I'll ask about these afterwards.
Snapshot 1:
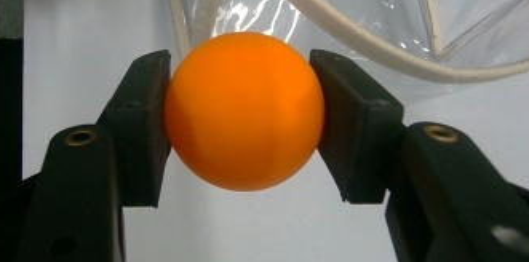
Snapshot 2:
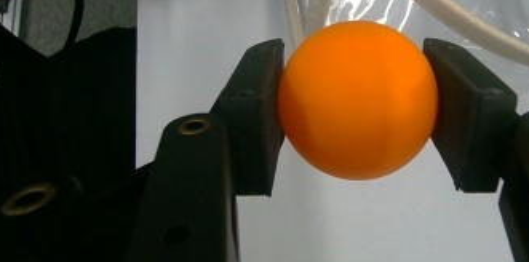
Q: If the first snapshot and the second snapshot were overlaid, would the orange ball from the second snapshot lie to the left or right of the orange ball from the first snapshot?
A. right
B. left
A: A. right
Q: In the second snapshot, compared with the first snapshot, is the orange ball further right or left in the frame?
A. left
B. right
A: B. right
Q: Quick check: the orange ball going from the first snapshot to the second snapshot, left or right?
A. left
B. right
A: B. right
